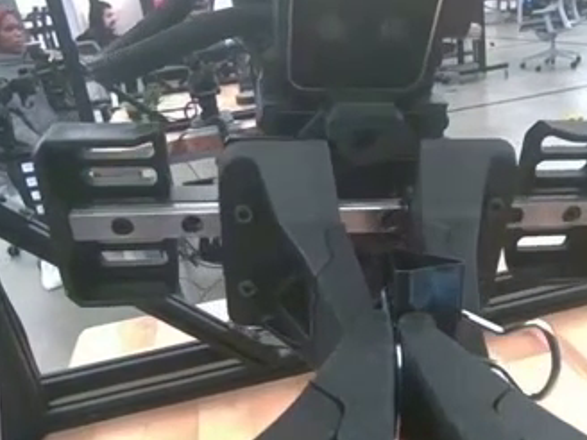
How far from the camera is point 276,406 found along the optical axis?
0.517m

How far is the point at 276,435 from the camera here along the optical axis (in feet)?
0.203

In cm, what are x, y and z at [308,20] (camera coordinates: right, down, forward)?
(0.5, -6.0, 17.8)

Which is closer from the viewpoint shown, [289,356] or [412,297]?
[412,297]

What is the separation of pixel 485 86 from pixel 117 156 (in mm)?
4974

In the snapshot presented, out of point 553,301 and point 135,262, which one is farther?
point 553,301

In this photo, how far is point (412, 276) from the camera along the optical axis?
0.411 feet

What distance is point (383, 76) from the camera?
0.190 m

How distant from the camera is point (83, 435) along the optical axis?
0.527 metres

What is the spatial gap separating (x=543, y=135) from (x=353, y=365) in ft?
0.457

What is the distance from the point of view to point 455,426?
2.51 inches

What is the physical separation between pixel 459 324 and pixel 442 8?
0.335 ft

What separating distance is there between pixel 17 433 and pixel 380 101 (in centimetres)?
46.6

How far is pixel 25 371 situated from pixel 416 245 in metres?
0.457

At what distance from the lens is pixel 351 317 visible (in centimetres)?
13.5

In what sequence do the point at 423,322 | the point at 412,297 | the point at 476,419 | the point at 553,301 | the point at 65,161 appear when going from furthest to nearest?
1. the point at 553,301
2. the point at 65,161
3. the point at 412,297
4. the point at 423,322
5. the point at 476,419

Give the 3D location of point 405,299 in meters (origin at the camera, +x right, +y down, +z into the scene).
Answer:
(0.024, 0.017, 0.124)

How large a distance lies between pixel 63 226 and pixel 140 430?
0.394 metres

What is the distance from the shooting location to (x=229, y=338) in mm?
539

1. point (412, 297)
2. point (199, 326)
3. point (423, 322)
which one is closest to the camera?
point (423, 322)

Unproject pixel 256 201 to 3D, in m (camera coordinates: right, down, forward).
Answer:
(-0.010, -0.005, 0.171)

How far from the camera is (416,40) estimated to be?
0.599 feet
